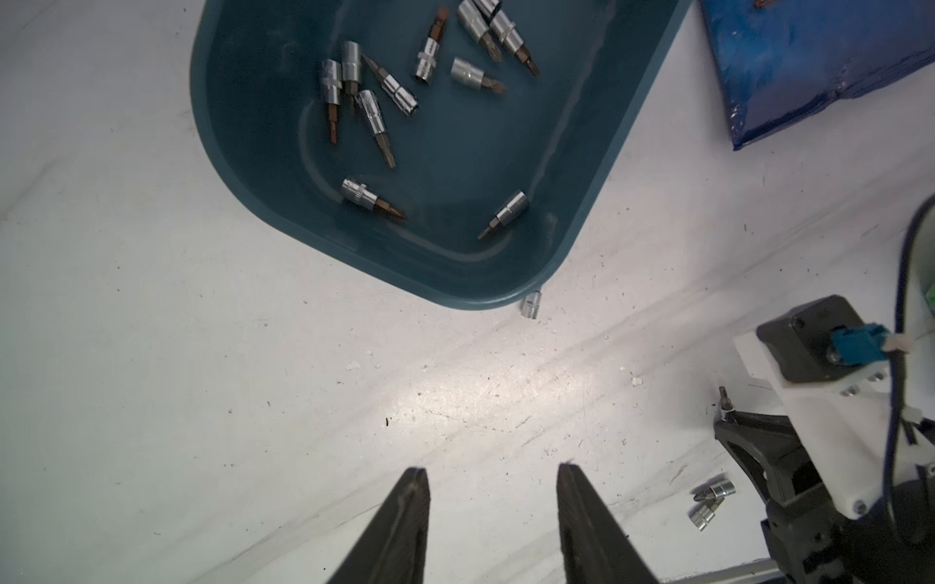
Q: Is the silver socket located at column 355, row 191 found on the right side of the jaws from the camera's view? Answer in JSON.
A: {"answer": false}
Q: What is the forward (approach-axis) distance from the jaw tips to the silver socket located at column 355, row 191? In cm, please. No need to be exact. Answer in JSON.
A: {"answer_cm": 13}
Q: the move, not forward, that aims the claw at the teal storage box located at column 478, row 144? In cm, please. No need to be exact. Answer in JSON. Positive means right and up.
A: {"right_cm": 0, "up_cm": 7}
Q: What's the camera depth reading for the teal storage box located at column 478, row 144? In cm, please. No need to be exact. Answer in JSON.
A: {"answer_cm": 20}
